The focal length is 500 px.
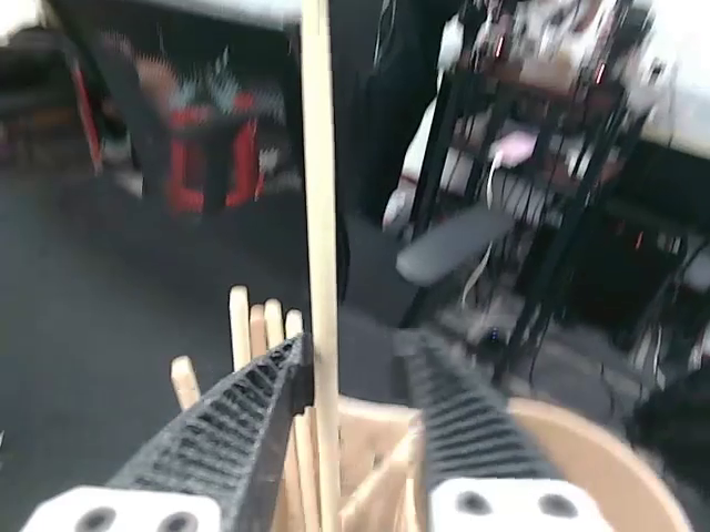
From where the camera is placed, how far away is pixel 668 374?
1418mm

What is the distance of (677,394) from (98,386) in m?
1.224

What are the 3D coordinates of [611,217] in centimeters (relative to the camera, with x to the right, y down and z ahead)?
(72.3, -11.5, 139.1)

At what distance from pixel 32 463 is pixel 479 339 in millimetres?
1262

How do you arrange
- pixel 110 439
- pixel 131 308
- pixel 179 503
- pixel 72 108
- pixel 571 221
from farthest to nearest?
pixel 72 108 → pixel 571 221 → pixel 131 308 → pixel 110 439 → pixel 179 503

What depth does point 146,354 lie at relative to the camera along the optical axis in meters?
0.395

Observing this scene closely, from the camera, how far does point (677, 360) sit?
1.459 m

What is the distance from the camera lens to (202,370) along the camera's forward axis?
0.389m

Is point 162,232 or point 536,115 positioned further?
point 536,115

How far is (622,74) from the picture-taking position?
37.60 inches

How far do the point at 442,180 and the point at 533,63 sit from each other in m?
0.371

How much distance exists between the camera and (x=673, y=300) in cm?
154.2

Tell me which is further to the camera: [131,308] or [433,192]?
[433,192]

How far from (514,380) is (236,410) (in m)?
1.372

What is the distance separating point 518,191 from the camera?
1.430m

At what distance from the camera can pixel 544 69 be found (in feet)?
3.515

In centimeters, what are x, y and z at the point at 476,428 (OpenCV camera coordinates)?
(2.4, 3.1, 9.3)

